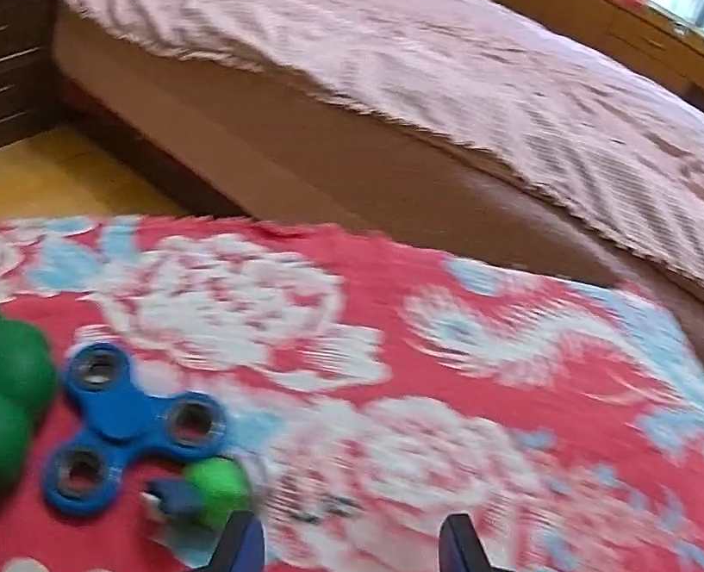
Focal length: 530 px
How much further from the camera does pixel [448, 327] appear to be than pixel [146, 363]? Answer in a sentence.
Answer: From the viewpoint, pixel [448, 327] is farther than pixel [146, 363] by approximately 60 mm.
How much further from the camera does pixel [37, 36] appear to be than pixel [445, 411]? Answer in a sentence.
Answer: From the viewpoint, pixel [37, 36] is farther than pixel [445, 411] by approximately 990 mm.
How much further from the camera does pixel [9, 212] appear to be than pixel [375, 96]? Answer in a sentence.
Answer: From the viewpoint, pixel [9, 212] is farther than pixel [375, 96] by approximately 308 mm.
Depth estimate for pixel [99, 488], please. Answer in a sentence.
Answer: The distance from the camera to pixel [99, 488] comes out to 153 mm.
Find the distance between pixel [375, 96] and pixel [37, 36]. Answer in a sentence.
Answer: The real-world distance between pixel [375, 96] and pixel [37, 36] is approximately 1110 mm.
